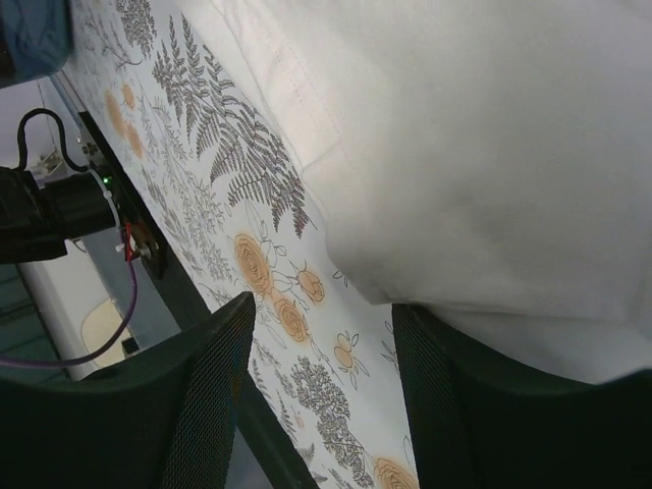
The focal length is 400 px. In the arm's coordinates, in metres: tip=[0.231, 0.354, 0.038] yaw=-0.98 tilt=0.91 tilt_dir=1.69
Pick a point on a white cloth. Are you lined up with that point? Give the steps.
White cloth: pixel (467, 138)
Spot straight below the gripper: (331, 296)
Offset right in the picture ≈ 0.044 m
Offset up in the picture ≈ 0.067 m
Picture right, in the arm's axes = (cos(yaw), sin(yaw)) = (cos(-0.98), sin(-0.98)) = (0.557, -0.830)
Picture up, in the arm's axes = (-sin(yaw), cos(yaw)) = (0.830, 0.557)
Move = offset right × picture right + offset up × picture up = 0.044 × (0.557, -0.830) + 0.067 × (0.830, 0.557) = (0.080, 0.001) m
Goal = tip + move = (0.231, 0.354) + (0.080, 0.001) = (0.311, 0.355) m
Length of the move = √(0.080² + 0.001²) = 0.080 m
Lined up (within 0.02 m)? 0.080 ≥ 0.02, so no
